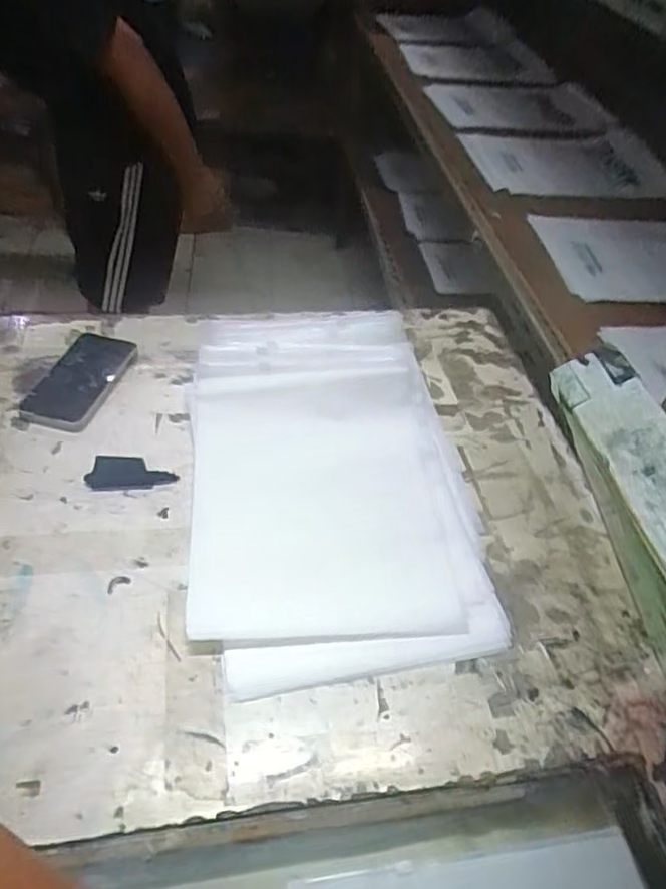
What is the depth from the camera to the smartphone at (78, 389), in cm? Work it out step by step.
Opposite edges: (114, 338), (43, 426)
Actual span across the line of sight ~ 13.6 cm
Apparent span = sqrt((114 - 43)**2 + (426 - 338)**2) = 113 px
Focal length ~ 660 px
Depth = focal length * actual span / apparent span = 660 * 13.6 / 113 = 79.4 cm
